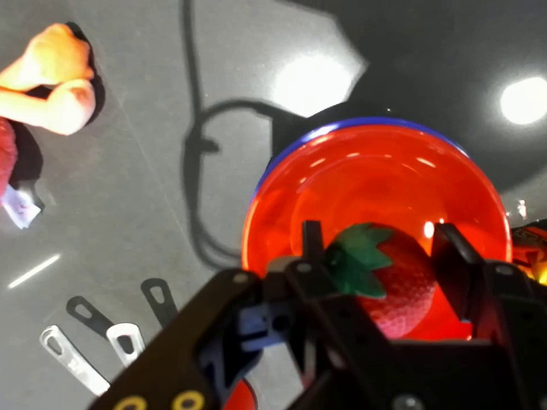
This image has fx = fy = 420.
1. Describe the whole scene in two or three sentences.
A black gripper reaches over a round, shiny red-orange dish with a blue rim, with a strawberry between its fingers. The dish sits on a glossy grey surface that shows bright light reflections and dark shadows. To the left are the legs of an orange, toy-like figure and some metal-coloured handles with slots in them.
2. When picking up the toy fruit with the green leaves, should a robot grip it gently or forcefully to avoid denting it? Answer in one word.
Gently
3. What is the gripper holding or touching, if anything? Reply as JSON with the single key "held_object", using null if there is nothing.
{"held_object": "strawberry"}
4. the depth at the red strawberry at (399, 287)? I need it in inches.
5.8 inches
